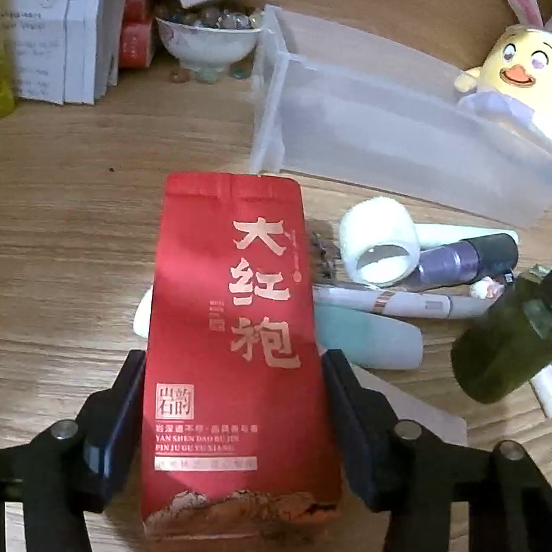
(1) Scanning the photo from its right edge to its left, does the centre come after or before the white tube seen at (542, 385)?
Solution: after
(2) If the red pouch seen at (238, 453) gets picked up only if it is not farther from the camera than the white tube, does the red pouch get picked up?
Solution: yes
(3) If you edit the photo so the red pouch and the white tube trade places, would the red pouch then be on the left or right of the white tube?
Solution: right
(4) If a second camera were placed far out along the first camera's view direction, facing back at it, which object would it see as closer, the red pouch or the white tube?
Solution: the white tube
